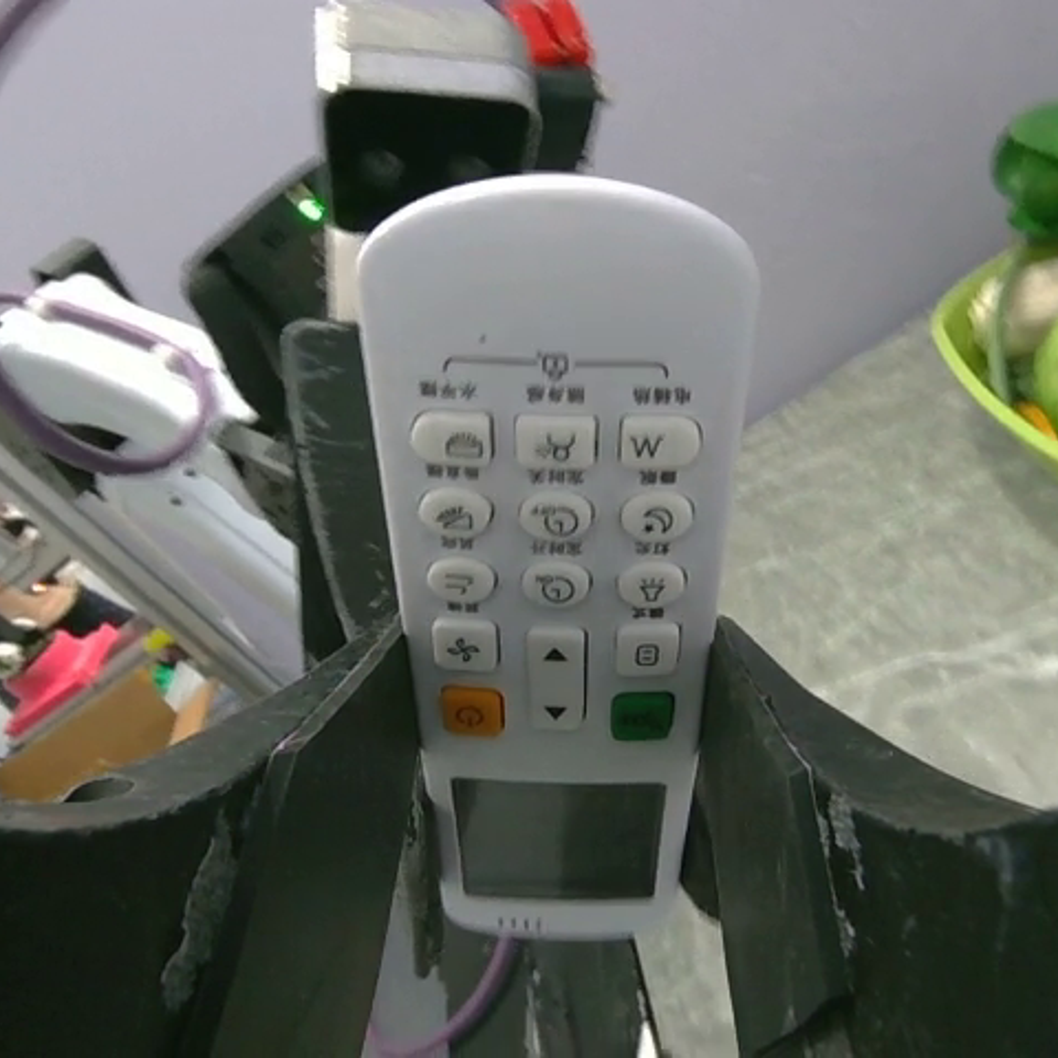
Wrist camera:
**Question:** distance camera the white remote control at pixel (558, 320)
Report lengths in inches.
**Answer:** About 4.1 in.

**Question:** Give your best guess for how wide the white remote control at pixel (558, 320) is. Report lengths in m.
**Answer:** It's about 0.046 m across.

